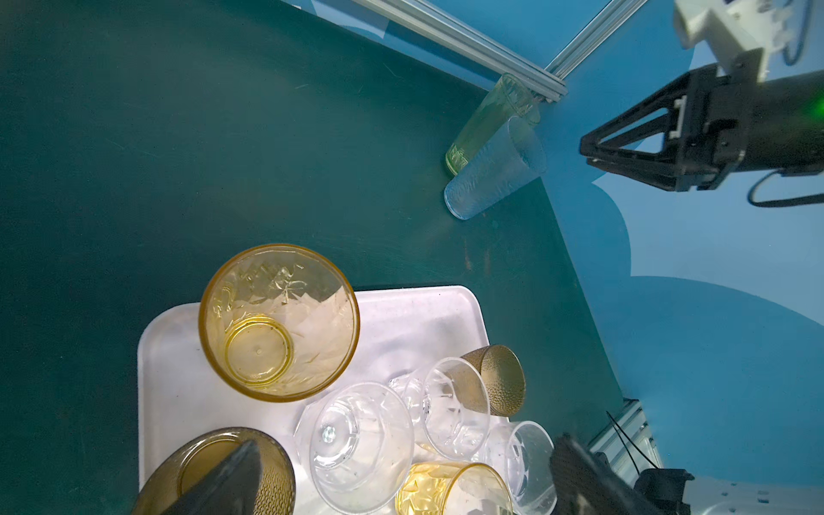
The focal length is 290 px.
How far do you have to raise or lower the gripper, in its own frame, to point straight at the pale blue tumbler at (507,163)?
Go 4.8 centimeters up.
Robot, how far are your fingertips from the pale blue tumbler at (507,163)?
About 37.0 centimeters straight-line.
